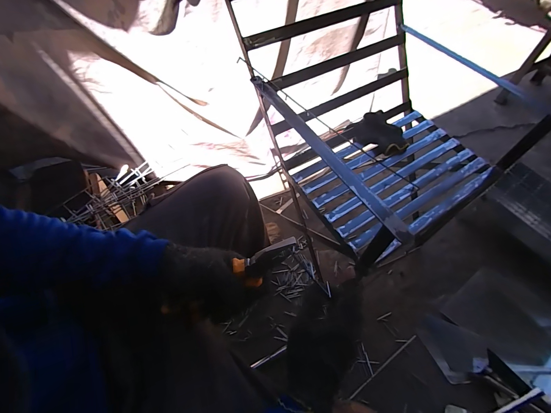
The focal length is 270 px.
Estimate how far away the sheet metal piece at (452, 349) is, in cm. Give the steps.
Opposite edges: (425, 316), (469, 380)
Actual size ≈ 23.1 cm
Apparent size = √((469 - 425)² + (380 - 316)²) = 78 px
Depth = focal length · actual size / apparent size = 270 · 23.1 / 78 = 80.0 cm
